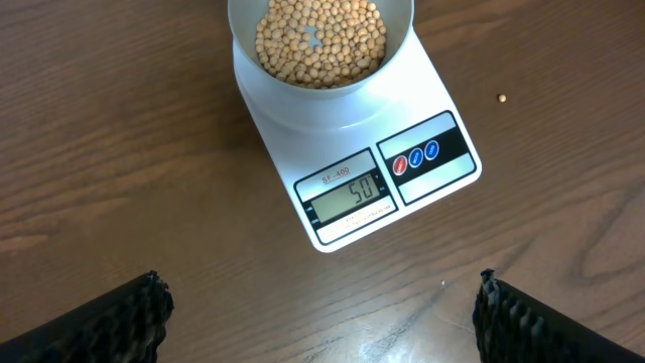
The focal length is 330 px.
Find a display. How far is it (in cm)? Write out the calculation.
Position in the image: (348, 197)
Endpoints: (316, 212), (374, 184)
Size in the image = sqrt((374 - 316)^2 + (212 - 184)^2) = 64 px
True size: about 5.1 cm
Depth = focal length * true size / size in the image = 330 * 5.1 / 64 = 26.3 cm
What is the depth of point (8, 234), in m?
0.270
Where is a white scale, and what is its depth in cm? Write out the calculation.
Position in the image: (373, 151)
Endpoints: (269, 153), (437, 74)
Size in the image = sqrt((437 - 269)^2 + (153 - 74)^2) = 186 px
True size: about 15.0 cm
Depth = focal length * true size / size in the image = 330 * 15.0 / 186 = 26.6 cm
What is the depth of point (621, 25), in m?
0.298
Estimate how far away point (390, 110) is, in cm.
26.2
